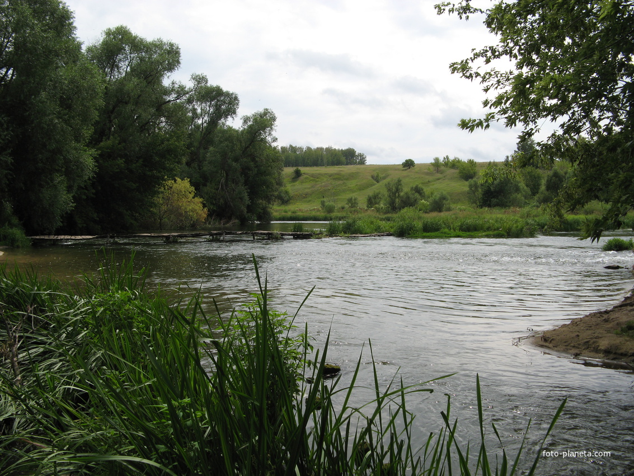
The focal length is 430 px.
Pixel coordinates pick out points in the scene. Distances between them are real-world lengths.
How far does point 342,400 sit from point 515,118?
15.9 ft

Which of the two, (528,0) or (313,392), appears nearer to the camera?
(313,392)

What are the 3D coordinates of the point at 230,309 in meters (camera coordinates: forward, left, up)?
(8.93, 1.79, -1.49)

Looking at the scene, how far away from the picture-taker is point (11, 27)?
21500 mm

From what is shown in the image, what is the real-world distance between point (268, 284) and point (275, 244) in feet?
55.7

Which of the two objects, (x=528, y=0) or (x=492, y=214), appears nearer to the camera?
(x=528, y=0)

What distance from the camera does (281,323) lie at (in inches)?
161

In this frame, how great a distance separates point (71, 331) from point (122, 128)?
1367 inches

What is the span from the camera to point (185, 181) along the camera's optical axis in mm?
46219

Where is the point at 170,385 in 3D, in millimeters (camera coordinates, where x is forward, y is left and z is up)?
(1996, 677, -683)

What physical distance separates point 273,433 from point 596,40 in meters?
5.42

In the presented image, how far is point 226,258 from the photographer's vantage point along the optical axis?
66.7ft

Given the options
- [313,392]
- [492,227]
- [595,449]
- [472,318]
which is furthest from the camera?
[492,227]

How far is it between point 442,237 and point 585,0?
3108cm

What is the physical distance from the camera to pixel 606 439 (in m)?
4.02

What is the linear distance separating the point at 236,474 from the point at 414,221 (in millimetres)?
37305

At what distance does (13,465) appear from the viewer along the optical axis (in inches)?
90.9

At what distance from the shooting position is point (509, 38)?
7840 millimetres

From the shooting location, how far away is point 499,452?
4.00m

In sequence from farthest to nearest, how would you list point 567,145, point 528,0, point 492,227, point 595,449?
point 492,227 > point 567,145 > point 528,0 > point 595,449

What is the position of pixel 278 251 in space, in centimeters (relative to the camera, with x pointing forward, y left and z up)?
(2412, 213, -77)

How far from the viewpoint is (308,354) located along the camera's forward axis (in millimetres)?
5660

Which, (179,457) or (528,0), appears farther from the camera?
(528,0)
